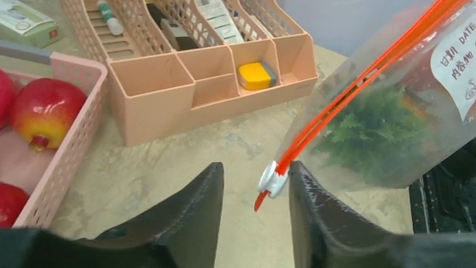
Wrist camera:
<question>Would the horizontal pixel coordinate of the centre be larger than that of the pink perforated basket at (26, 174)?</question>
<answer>Yes.</answer>
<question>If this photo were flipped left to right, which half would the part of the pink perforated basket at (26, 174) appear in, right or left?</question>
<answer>Right.</answer>
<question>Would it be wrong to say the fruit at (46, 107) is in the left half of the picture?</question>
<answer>No.</answer>
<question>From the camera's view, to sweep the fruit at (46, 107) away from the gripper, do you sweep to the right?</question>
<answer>No.</answer>
